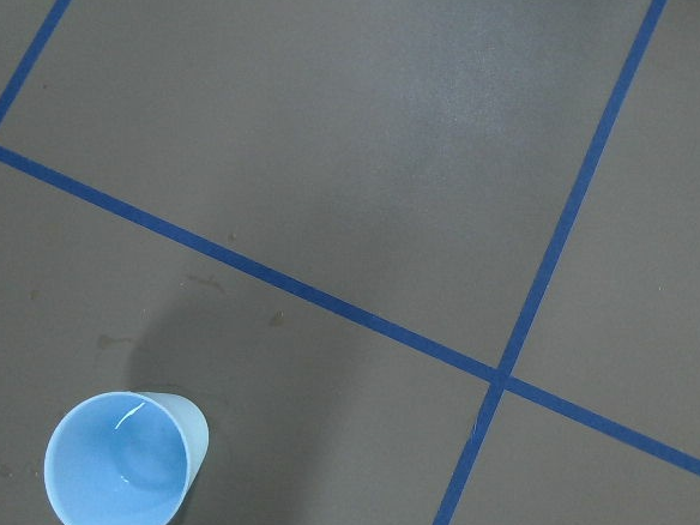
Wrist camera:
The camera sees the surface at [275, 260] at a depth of 38cm.
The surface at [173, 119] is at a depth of 39cm.
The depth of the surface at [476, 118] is 39cm.
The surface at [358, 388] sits 37cm from the camera.
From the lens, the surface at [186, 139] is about 39cm away.
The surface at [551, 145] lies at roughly 39cm from the camera.
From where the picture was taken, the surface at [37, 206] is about 38cm away.
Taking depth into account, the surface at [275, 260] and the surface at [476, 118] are 17cm apart.
